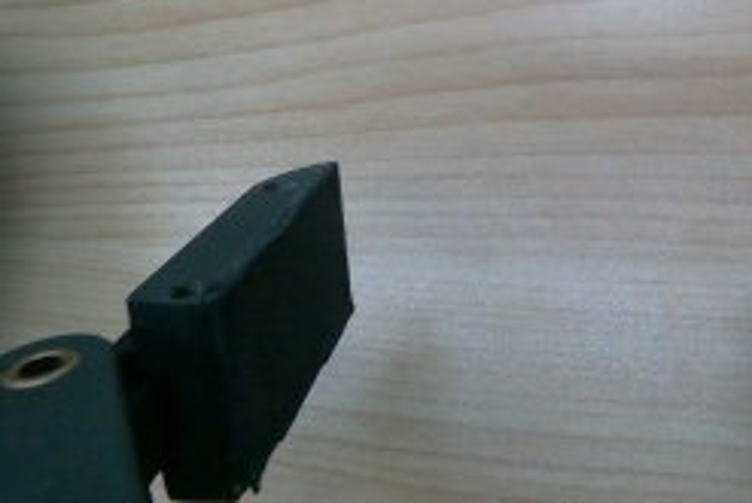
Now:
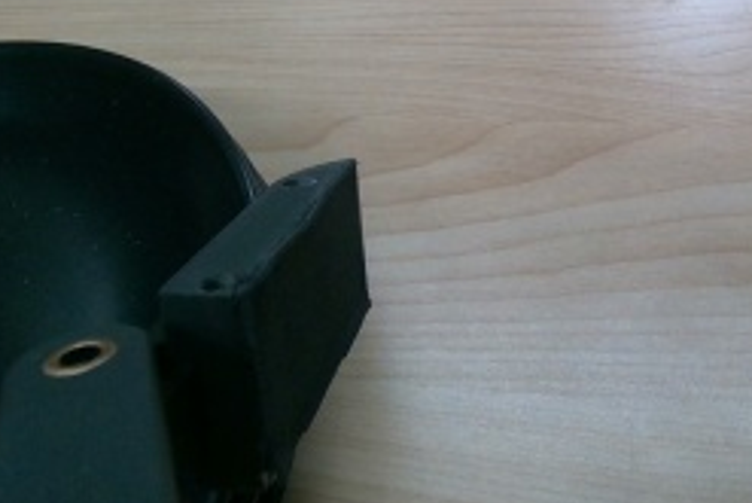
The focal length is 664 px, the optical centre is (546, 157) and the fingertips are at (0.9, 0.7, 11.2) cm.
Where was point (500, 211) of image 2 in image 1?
[282, 37]
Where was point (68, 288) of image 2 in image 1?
out of view
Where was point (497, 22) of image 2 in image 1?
out of view
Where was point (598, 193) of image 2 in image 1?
[407, 15]
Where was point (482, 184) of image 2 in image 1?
[263, 6]
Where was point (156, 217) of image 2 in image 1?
out of view
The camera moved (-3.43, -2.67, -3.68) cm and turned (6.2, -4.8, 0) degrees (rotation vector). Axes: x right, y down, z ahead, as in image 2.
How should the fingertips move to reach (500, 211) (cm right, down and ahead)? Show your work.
Match in image 1: (282, 37)
Lens distortion: small
Corrected for the turn = (282, 37) rotated by (-6.2, 4.8, 0) degrees = (348, 112)
Disparity in x = 348 − 500 = -152 px
Pixels from centre = 348 − 546 = -198 px
Depth = (focal length × move right − pixels from centre × move ahead) / disparity = (664 × (-3.43) − (-198) × (-3.68)) / (-152) = (-2277.52 − 728.64) / (-152) = -3006.16 / (-152) = 19.8 cm
Right of the camera = (x − centre x) × depth / focal length = (500 − 546) × 19.8 / 664 = -1.4 cm
Down from the camera = (y − centre y) × depth / focal length = (211 − 157) × 19.8 / 664 = 1.6 cm
From the fingertips = (right, down, depth) − fingertips = (-1.4, 1.6, 19.8) − (0.9, 0.7, 11.2) = (-2.3, 0.9, 8.6) cm
Between the fingers? no
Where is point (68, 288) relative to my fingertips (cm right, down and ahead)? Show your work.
Match in image 1: out of view, so can't triangulate
Depth ≈ 18.4 cm
Right of the camera ≈ -13.4 cm
Down from the camera ≈ 3.7 cm
From the fingertips = (right, down, depth) − fingertips = (-13.4, 3.7, 18.4) − (0.9, 0.7, 11.2) = (-14.3, 3.0, 7.2) cm
Between the fingers? no
